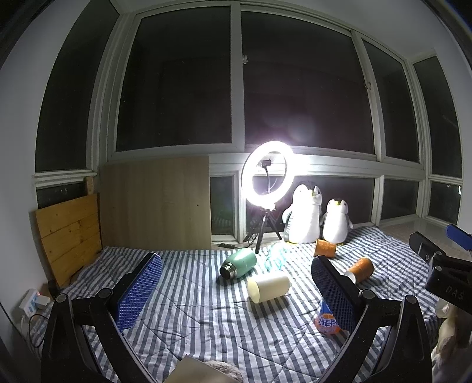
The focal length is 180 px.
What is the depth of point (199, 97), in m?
0.753
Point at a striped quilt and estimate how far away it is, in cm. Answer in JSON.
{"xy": [197, 314], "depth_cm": 38.1}
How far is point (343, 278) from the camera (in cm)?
7.9
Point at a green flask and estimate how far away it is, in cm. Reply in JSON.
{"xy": [239, 262], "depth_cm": 54.5}
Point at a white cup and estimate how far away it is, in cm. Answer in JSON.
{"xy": [266, 286], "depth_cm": 41.5}
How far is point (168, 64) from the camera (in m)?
0.704
